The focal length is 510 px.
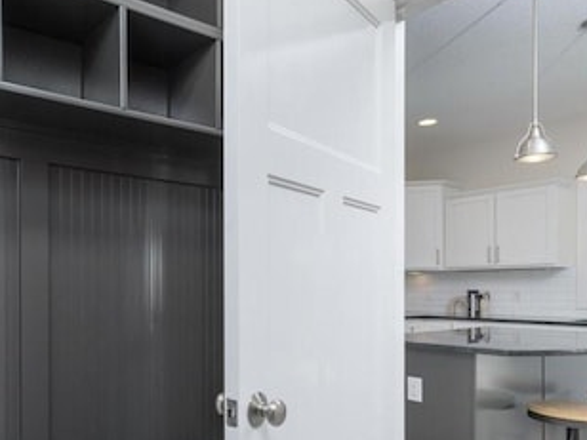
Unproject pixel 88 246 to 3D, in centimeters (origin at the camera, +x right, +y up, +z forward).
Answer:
(-65, -8, 152)

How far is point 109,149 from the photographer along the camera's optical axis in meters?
1.60

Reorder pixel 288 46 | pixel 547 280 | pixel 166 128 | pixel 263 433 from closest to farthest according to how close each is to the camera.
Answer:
pixel 263 433, pixel 288 46, pixel 166 128, pixel 547 280

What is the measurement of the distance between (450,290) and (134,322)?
546 centimetres

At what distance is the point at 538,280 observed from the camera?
580 centimetres

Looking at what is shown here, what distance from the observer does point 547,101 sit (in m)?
5.21

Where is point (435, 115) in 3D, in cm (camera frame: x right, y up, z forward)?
(123, 93, 540)

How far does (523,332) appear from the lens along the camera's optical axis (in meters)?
3.73

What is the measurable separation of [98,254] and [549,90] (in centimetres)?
440

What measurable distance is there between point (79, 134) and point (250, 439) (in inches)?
41.0

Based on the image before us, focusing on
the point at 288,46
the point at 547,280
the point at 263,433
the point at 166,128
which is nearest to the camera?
the point at 263,433

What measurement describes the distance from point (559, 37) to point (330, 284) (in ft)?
10.7

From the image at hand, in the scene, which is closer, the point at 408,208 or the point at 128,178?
the point at 128,178

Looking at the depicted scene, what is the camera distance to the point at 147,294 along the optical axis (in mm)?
1659

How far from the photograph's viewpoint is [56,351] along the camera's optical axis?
1401 millimetres

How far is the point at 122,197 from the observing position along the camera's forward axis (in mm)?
1638

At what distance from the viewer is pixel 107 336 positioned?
5.01ft

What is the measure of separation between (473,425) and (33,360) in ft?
6.99

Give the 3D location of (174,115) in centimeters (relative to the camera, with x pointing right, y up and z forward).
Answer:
(-41, 34, 171)

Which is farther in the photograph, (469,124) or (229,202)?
(469,124)

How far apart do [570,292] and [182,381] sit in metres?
4.89

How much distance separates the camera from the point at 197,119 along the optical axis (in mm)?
1646

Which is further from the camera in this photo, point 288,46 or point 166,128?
point 166,128
